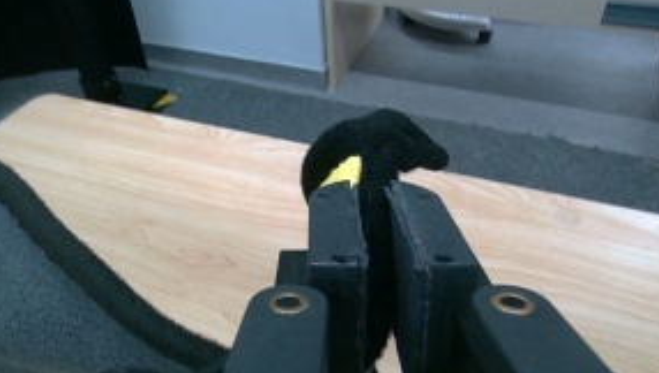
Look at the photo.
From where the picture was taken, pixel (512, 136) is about 59.6 in away.
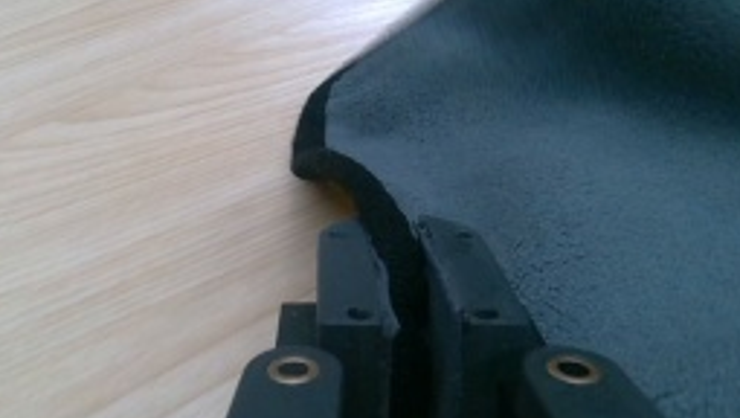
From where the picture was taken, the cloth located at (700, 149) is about 6.8 in away.
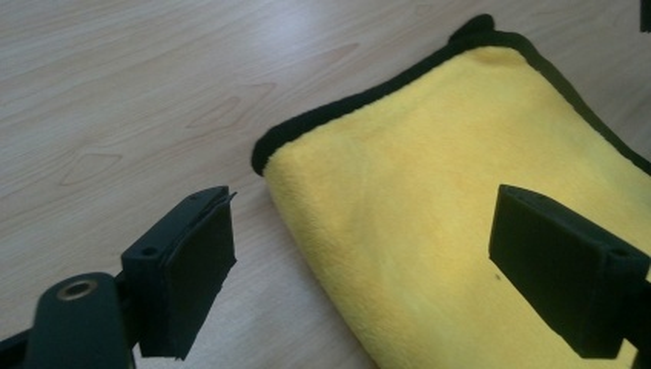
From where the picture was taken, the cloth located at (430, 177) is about 7.0 in away.
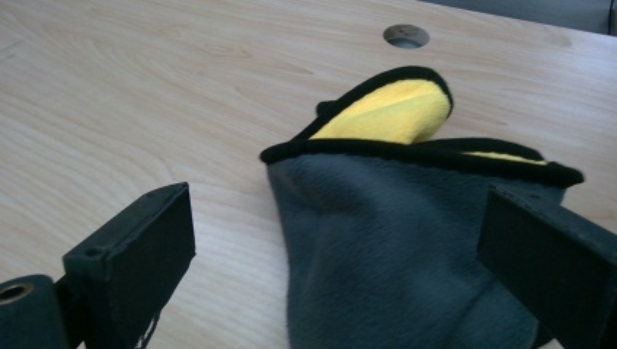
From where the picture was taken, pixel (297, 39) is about 13.7 in away.
